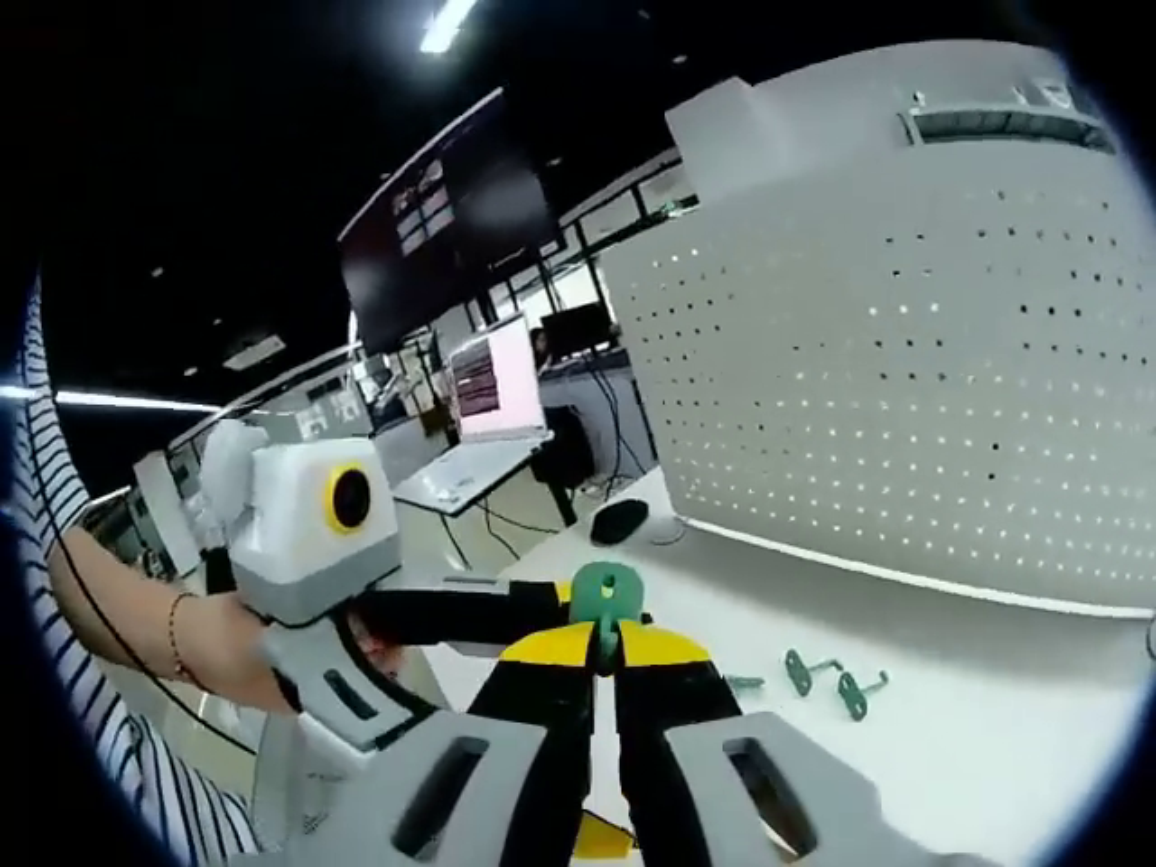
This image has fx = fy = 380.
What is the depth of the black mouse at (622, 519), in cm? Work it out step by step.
True span ≈ 8.9 cm
Opposite edges: (592, 532), (647, 510)
Span in pixels = √((647 − 592)² + (532 − 510)²) = 59 px
Distance = focal length × true span ÷ span in pixels = 380 × 8.9 ÷ 59 = 57.3 cm
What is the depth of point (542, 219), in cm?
50.9
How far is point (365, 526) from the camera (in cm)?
12.7
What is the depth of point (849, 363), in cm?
25.6
